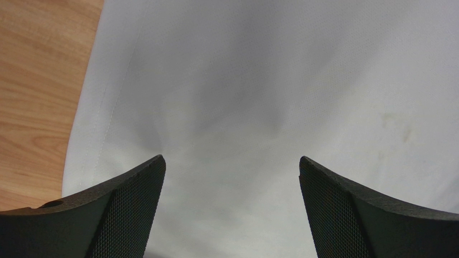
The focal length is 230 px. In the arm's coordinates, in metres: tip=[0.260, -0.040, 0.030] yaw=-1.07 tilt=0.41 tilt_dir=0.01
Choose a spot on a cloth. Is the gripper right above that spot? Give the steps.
Cloth: at (236, 85)
Where the gripper would land: (225, 142)
Gap right in the image ≈ 0.007 m
Gap up in the image ≈ 0.043 m
Image right, in the arm's axes = (cos(yaw), sin(yaw)) = (cos(-1.07), sin(-1.07)) = (0.480, -0.877)
Image up, in the arm's axes = (-sin(yaw), cos(yaw)) = (0.877, 0.480)
Move = gap right * image right + gap up * image up = 0.007 * (0.480, -0.877) + 0.043 * (0.877, 0.480) = (0.041, 0.015) m
Target = tip + move = (0.260, -0.040) + (0.041, 0.015) = (0.301, -0.025) m
Length of the move = sqrt(0.041^2 + 0.015^2) = 0.044 m
Lined up (within 0.02 m)? 0.044 >= 0.02, so no
